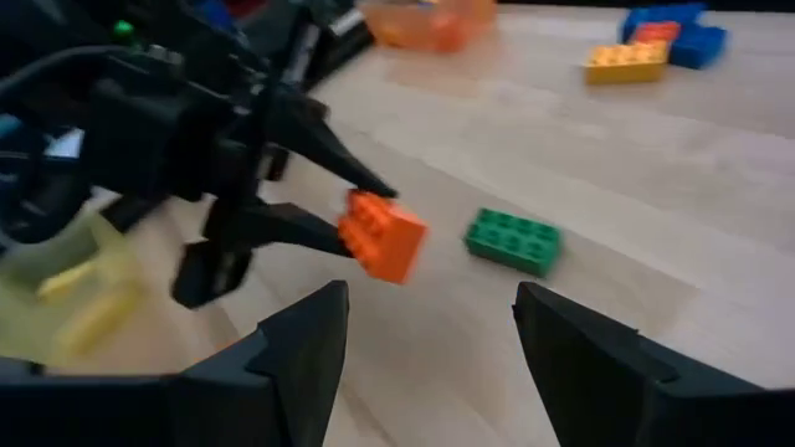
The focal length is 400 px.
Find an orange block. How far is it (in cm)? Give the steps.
Position in the image: (381, 231)
Edge pixels: (365, 269), (391, 203)
Size in pixels = √((391 − 365)² + (269 − 203)²) = 71 px
True size ≈ 3.5 cm
Distance = focal length × true size / size in pixels = 400 × 3.5 / 71 = 19.7 cm
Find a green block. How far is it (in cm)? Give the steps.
Position in the image: (509, 240)
Edge pixels: (470, 226), (557, 255)
Size in pixels = √((557 − 470)² + (255 − 226)²) = 92 px
True size ≈ 6.5 cm
Distance = focal length × true size / size in pixels = 400 × 6.5 / 92 = 28.3 cm
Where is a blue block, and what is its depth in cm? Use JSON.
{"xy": [697, 49], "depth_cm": 34.1}
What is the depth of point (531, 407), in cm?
22.6
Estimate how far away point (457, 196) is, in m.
0.359
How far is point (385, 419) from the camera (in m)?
0.253
